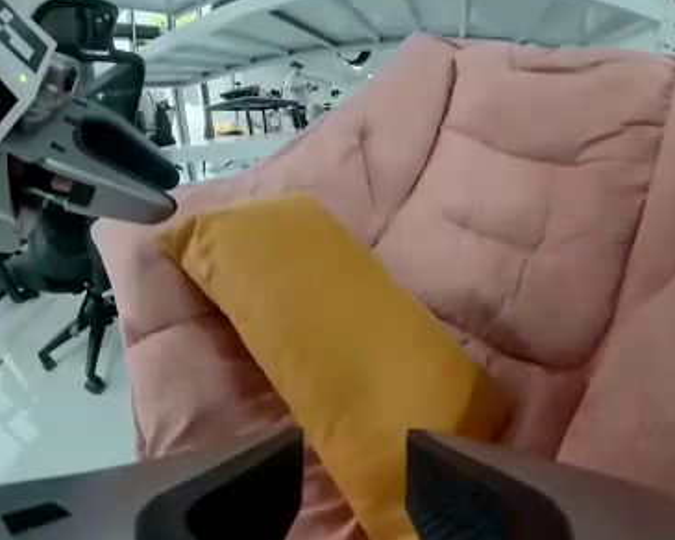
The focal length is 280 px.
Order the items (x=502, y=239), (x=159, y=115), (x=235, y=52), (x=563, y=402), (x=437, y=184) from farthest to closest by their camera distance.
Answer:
(x=159, y=115) → (x=235, y=52) → (x=437, y=184) → (x=502, y=239) → (x=563, y=402)

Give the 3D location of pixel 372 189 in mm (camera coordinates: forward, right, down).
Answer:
(457, 58, -135)

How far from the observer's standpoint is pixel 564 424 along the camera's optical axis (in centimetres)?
18.5

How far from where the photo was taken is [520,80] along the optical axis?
347 millimetres

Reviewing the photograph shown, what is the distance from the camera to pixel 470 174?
1.355 ft

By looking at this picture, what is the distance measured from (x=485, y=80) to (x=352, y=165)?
0.276 m

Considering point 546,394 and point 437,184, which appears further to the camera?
point 437,184

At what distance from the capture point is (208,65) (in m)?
1.151

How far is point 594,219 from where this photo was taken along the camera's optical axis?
0.895ft

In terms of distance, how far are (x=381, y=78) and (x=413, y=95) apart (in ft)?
0.230

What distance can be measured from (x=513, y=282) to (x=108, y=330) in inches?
52.86

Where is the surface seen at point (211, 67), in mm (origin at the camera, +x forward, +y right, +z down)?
(1200, -636, -1025)

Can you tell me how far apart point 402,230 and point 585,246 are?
26.8 centimetres

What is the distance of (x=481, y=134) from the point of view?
1.348 feet

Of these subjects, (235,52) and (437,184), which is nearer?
(437,184)

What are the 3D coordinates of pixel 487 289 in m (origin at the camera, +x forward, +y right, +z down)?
(0.346, 0.202, 0.024)

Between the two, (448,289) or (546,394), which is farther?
(448,289)

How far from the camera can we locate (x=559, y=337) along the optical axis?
25.8cm

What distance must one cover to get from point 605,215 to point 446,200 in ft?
0.758

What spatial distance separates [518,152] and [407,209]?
0.661ft

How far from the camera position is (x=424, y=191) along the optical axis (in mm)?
452

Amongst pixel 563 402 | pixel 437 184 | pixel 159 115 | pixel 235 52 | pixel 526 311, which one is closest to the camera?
pixel 563 402

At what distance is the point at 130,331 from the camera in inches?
11.12
